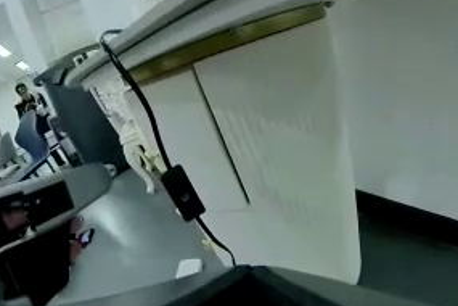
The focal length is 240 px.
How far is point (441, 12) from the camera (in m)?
0.382
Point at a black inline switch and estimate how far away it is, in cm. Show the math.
Pixel: (175, 182)
Endpoints: (169, 170), (195, 218)
Size in the image = √((195 − 169)² + (218 − 170)²) = 55 px
Real size ≈ 5.9 cm
Distance from the camera = focal length × real size / size in the image = 240 × 5.9 / 55 = 25.7 cm
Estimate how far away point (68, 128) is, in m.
1.750
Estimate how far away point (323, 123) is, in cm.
36.2
